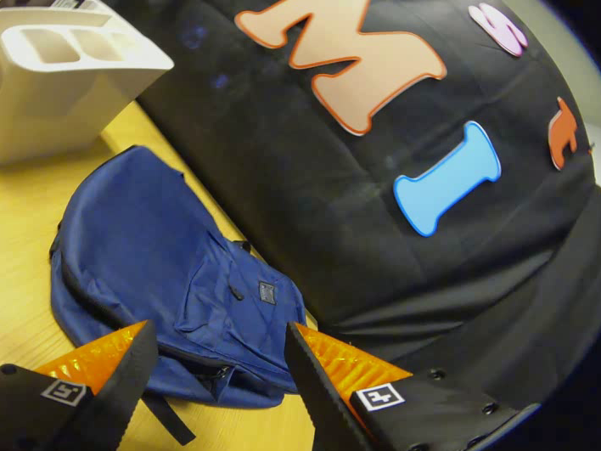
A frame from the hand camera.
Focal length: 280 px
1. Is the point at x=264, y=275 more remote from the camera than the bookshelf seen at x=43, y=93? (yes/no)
Yes.
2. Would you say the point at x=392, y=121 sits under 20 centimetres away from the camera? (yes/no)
No.
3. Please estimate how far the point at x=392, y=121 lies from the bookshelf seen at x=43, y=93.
54.6 centimetres.
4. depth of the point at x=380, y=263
61.0 centimetres.
